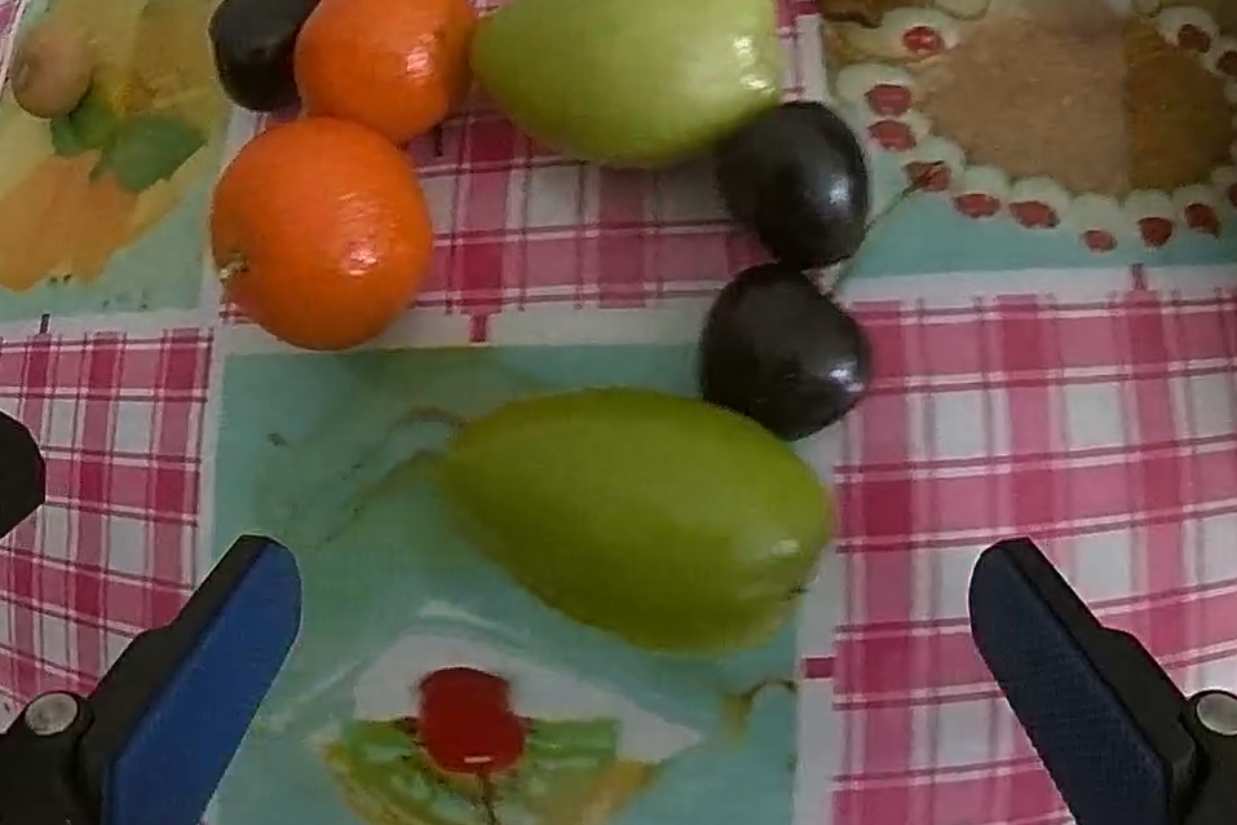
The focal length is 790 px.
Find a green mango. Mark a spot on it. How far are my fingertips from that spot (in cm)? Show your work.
Where the fingertips would meet: at (635, 534), depth ≈ 12.9 cm
Green mango: at (666, 523), depth ≈ 10.0 cm
Forward = object depth - fingertip depth = 10.0 - 12.9 = -2.9 cm
Right of the fingertips ≈ 0.4 cm
Down from the fingertips ≈ -1.0 cm
Straight-line distance = √(forward² + right² + down²) = √((-2.9)² + 0.4² + (-1.0)²) = 3.1 cm
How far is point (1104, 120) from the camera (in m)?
0.132
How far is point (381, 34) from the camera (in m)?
0.128
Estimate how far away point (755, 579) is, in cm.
9.8
